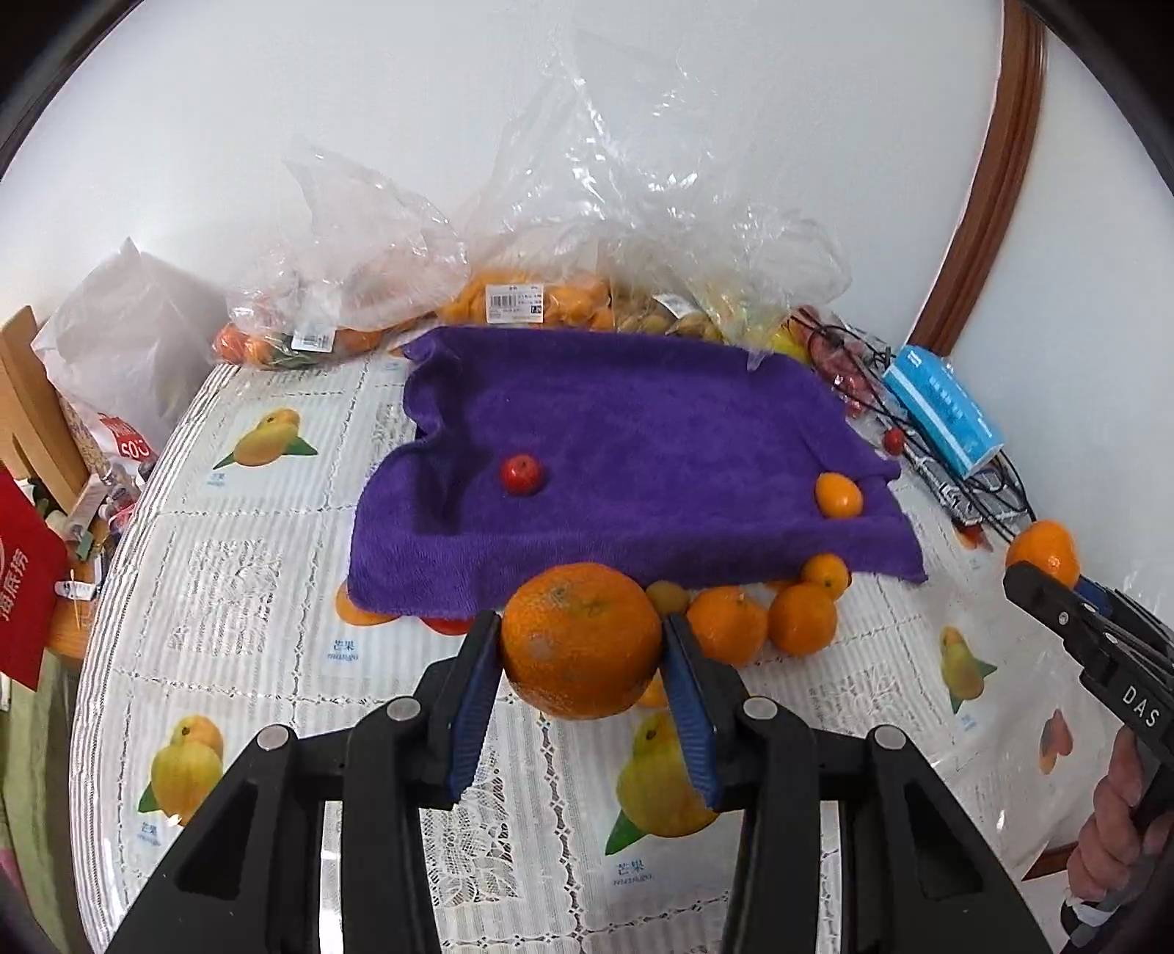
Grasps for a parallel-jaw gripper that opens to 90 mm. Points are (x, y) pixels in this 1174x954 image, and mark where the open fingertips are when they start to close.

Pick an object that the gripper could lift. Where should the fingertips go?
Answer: [[493, 494], [547, 475]]

